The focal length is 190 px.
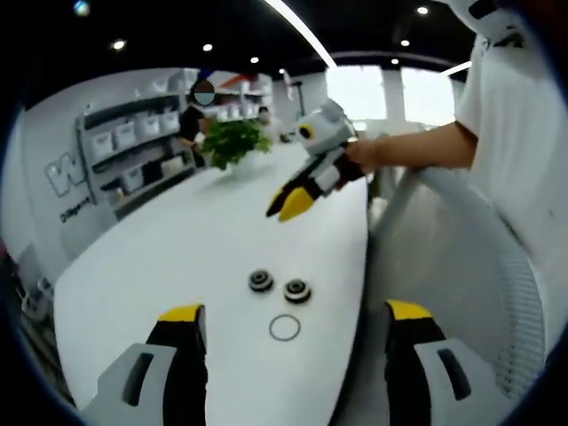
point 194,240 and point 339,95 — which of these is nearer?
point 194,240

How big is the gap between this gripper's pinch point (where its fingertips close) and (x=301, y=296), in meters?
0.161

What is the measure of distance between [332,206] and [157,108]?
9.482 feet

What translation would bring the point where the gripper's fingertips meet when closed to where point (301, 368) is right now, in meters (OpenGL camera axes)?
(0.010, -0.128, -0.064)

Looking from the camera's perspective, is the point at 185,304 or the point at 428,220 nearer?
the point at 428,220

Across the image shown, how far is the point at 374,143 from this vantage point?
28.9 cm

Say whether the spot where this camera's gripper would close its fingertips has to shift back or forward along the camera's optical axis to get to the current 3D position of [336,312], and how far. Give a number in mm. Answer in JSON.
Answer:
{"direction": "forward", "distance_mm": 132}

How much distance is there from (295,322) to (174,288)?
0.260 m

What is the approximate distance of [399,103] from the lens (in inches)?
143.90

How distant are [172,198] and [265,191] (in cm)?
56.0

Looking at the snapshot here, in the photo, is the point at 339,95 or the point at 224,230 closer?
the point at 224,230

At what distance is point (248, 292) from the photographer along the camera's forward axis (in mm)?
305

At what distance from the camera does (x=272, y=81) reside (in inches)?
171.04

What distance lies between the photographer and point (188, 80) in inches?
74.23

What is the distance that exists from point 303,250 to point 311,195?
0.545 feet

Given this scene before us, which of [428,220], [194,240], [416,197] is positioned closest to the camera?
[428,220]

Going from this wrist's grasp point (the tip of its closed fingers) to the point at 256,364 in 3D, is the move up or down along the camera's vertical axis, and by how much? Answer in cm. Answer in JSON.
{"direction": "down", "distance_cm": 13.1}

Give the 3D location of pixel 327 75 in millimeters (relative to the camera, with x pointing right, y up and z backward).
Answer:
(1018, 3881, -4013)

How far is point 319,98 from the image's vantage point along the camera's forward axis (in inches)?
173.85

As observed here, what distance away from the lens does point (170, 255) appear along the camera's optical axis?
0.425m

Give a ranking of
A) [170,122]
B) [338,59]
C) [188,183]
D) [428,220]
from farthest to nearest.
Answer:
[338,59]
[170,122]
[188,183]
[428,220]

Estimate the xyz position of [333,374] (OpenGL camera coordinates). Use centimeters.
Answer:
(5.1, -18.9, -16.6)

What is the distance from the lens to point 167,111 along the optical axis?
203.7cm

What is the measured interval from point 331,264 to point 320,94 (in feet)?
17.634

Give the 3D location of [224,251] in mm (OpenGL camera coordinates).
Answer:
(-154, -77, -415)

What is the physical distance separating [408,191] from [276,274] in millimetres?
291

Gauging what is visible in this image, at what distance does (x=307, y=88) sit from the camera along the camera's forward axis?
438.9 cm
